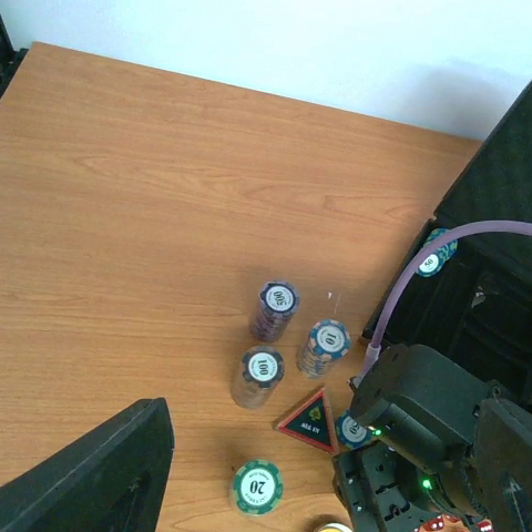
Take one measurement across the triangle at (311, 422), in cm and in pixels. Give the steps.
Physical span ~ 5.5 cm
Edges: (304, 441), (325, 390)
Apparent span = sqrt((325 - 304)**2 + (441 - 390)**2) = 55 px
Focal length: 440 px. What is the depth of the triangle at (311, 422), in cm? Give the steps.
Depth = focal length * physical span / apparent span = 440 * 5.5 / 55 = 44.0 cm
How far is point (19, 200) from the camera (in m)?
0.473
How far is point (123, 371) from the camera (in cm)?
41.5
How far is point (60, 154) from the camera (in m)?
0.515
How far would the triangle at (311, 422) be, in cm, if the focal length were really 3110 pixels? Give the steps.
Depth = focal length * physical span / apparent span = 3110 * 5.5 / 55 = 311.0 cm
